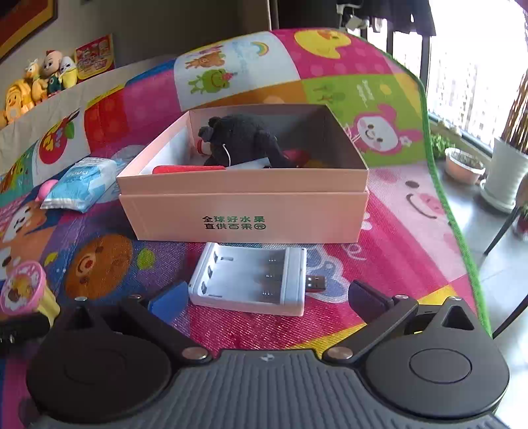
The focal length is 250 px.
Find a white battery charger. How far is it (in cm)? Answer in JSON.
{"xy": [251, 280], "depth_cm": 16.0}
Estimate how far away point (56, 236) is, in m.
0.223
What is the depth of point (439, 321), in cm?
6.2
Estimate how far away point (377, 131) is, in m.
0.349
